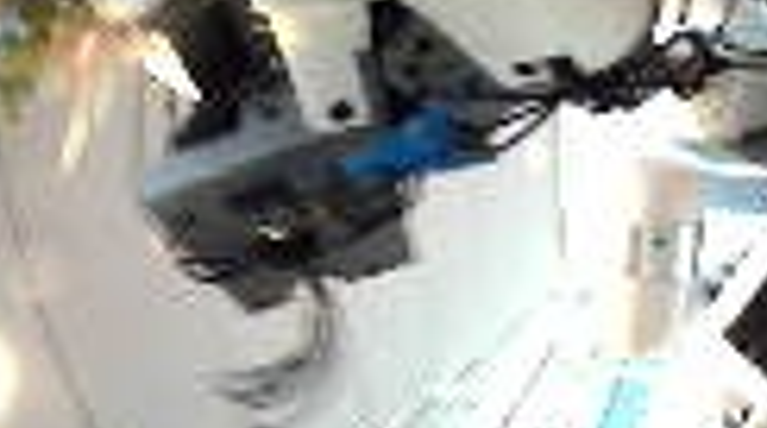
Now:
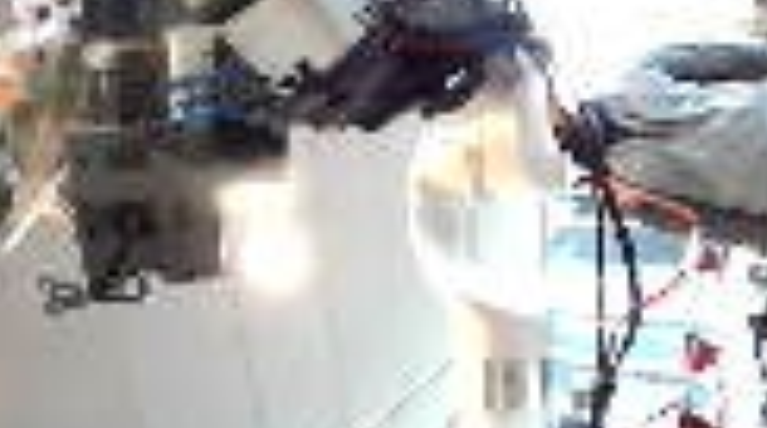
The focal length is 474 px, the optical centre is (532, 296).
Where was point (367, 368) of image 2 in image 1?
[462, 314]
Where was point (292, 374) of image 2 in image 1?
[390, 320]
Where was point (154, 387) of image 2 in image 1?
[256, 333]
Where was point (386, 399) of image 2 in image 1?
[480, 345]
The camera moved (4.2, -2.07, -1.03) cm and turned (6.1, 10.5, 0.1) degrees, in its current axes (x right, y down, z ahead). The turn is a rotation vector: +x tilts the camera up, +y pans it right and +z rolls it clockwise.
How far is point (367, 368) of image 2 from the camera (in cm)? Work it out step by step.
Same point in image 1: (462, 314)
Lens distortion: small
With the camera's turn undone = (462, 314) rotated by (-6.1, -10.5, -0.1) degrees = (368, 367)
Shift in x = 368 - 367 = 1 px, too small to triangulate
Depth ≈ 265.1 cm
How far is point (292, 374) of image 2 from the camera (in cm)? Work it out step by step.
Same point in image 1: (390, 320)
Lens distortion: too large to triangulate
Depth ≈ 209.1 cm
